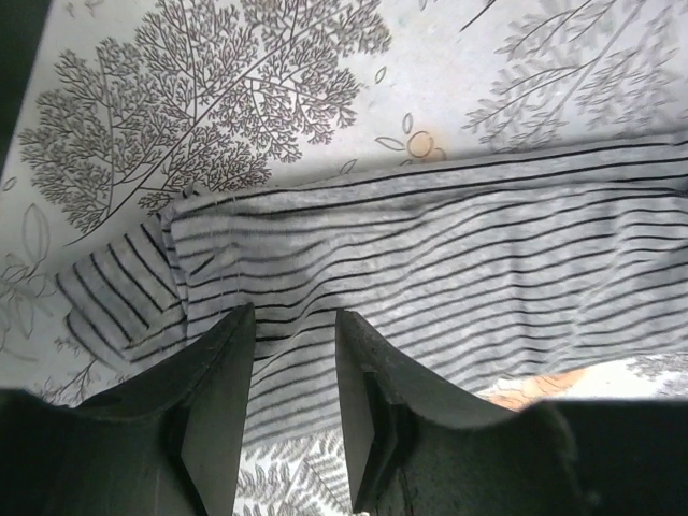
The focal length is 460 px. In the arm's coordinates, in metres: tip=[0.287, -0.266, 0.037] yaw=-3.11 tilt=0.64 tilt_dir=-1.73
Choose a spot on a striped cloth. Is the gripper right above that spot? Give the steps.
Striped cloth: pixel (554, 260)
Where the gripper would land: (285, 300)
Offset right in the image ≈ 0.098 m
Offset up in the image ≈ 0.014 m
Image right, in the arm's axes = (cos(yaw), sin(yaw)) = (cos(-3.11), sin(-3.11)) = (-1.000, -0.032)
Image up, in the arm's axes = (-sin(yaw), cos(yaw)) = (0.032, -1.000)
Move = offset right × image right + offset up × image up = 0.098 × (-1.000, -0.032) + 0.014 × (0.032, -1.000) = (-0.098, -0.017) m
Goal = tip + move = (0.287, -0.266) + (-0.098, -0.017) = (0.189, -0.283) m
Length of the move = √((-0.098)² + (-0.017)²) = 0.099 m
Lined up (within 0.02 m)? 0.099 ≥ 0.02, so no
